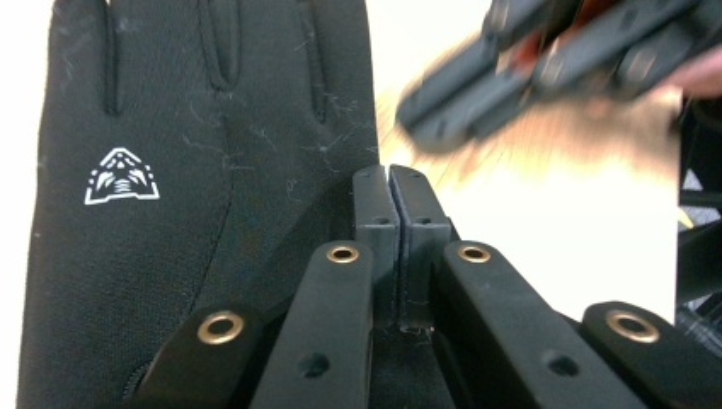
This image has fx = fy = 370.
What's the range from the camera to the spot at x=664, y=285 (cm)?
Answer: 17.7 cm
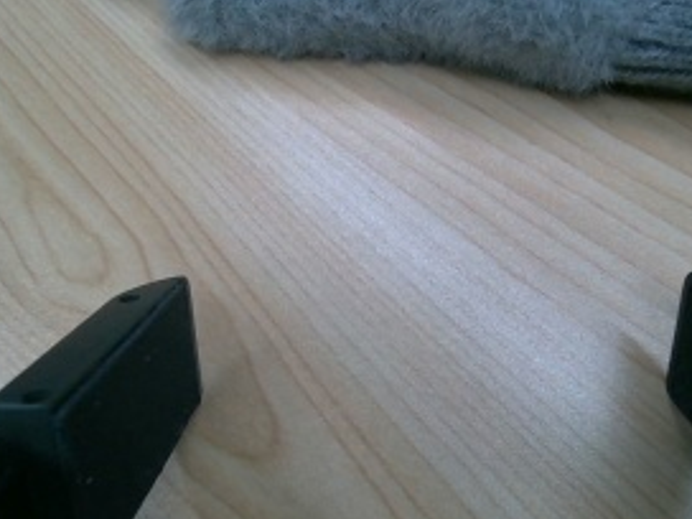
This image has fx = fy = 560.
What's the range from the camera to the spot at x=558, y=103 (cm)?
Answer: 12.9 cm
